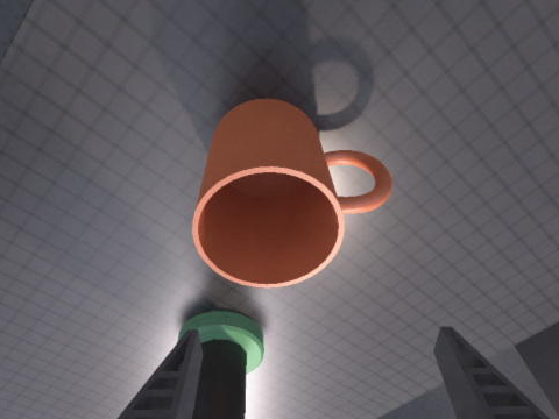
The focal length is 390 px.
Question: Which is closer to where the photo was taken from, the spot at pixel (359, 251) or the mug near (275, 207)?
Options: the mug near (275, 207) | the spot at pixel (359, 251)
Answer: the mug near (275, 207)

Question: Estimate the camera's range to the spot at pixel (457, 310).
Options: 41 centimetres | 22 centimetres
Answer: 41 centimetres

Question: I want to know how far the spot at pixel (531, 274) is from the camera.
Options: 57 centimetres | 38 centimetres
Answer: 38 centimetres

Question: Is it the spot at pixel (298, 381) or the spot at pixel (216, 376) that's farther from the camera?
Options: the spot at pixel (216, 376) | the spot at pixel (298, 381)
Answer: the spot at pixel (298, 381)

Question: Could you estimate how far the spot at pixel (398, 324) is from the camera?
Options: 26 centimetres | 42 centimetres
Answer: 42 centimetres

